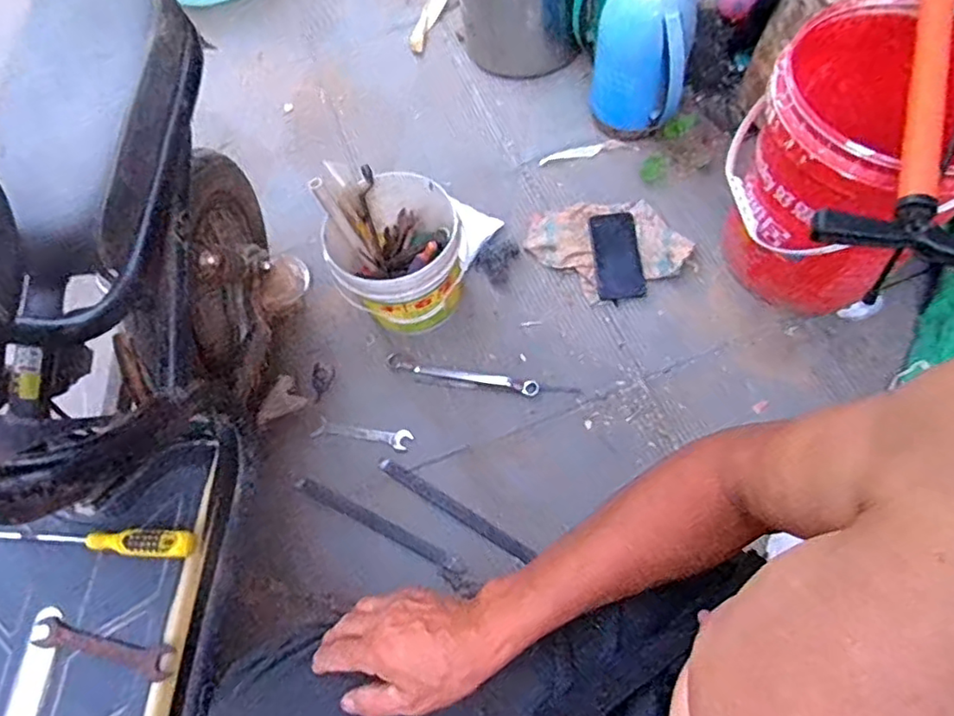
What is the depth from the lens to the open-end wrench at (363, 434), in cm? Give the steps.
Opposite edges: (320, 426), (411, 441)
Actual size across the view ≈ 14.6 cm
Size in the image = sqrt((411 - 320)^2 + (441 - 426)^2) = 92 px
Focal length ≈ 610 px
Distance from the camera = focal length * actual size / size in the image = 610 * 14.6 / 92 = 96.8 cm
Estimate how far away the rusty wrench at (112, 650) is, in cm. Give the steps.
Opposite edges: (31, 631), (173, 667)
Actual size across the view ≈ 14.2 cm
Size in the image = sqrt((173 - 31)^2 + (667 - 631)^2) = 146 px
Distance from the camera = focal length * actual size / size in the image = 610 * 14.2 / 146 = 59.3 cm
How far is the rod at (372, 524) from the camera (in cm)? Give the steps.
Opposite edges: (297, 481), (460, 569)
Actual size across the view ≈ 26.7 cm
Size in the image = sqrt((460 - 297)^2 + (569 - 481)^2) = 185 px
Distance from the camera = focal length * actual size / size in the image = 610 * 26.7 / 185 = 88.0 cm
